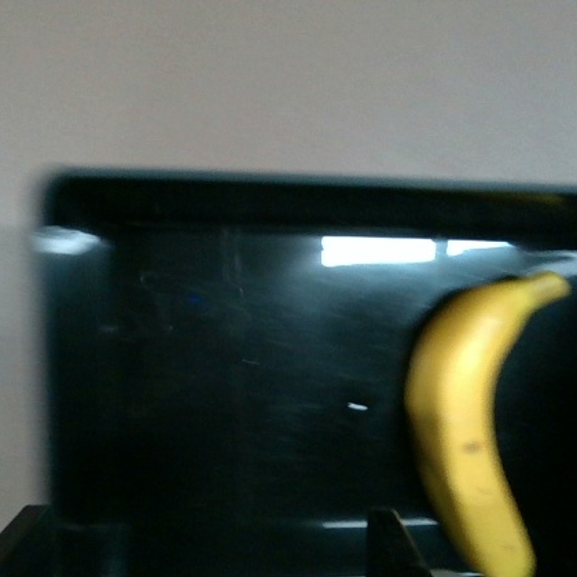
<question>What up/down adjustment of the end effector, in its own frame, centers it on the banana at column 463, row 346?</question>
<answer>Up by 4.5 centimetres</answer>
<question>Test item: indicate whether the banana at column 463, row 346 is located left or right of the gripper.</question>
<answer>Right</answer>
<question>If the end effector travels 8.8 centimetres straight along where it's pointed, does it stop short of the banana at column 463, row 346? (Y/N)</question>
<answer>Y</answer>
